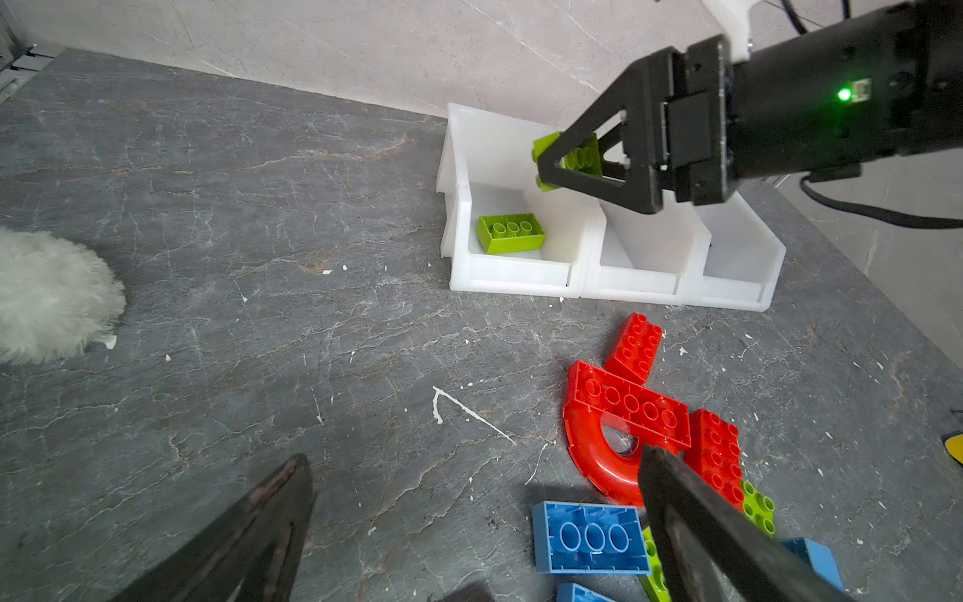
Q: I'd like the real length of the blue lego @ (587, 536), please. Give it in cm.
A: around 6.8 cm
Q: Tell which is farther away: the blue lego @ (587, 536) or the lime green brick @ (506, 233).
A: the lime green brick
